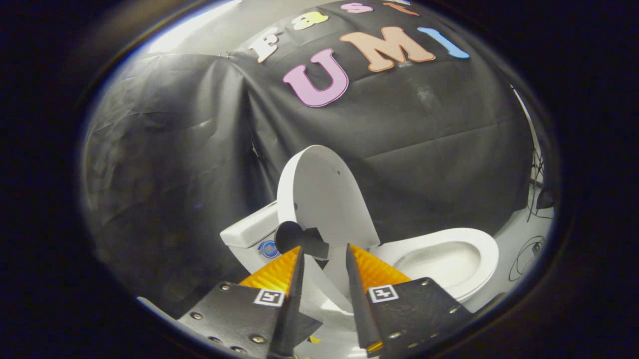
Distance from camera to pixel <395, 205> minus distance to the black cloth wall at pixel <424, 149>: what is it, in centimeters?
Roughly 14.6 centimeters.
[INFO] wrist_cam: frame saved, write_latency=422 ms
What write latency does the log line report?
The log line reports a write latency of 422 ms.
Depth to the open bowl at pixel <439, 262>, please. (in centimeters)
Roughly 35.6 centimeters.
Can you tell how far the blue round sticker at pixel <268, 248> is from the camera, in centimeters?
Roughly 27.0 centimeters.
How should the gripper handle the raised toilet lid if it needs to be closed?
Guide it down slowly by its edge so that it doesn't slam.
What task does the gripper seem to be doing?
It seems to be working with the toilet, perhaps moving its lid or cleaning it.
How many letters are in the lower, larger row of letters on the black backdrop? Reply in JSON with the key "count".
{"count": 3}
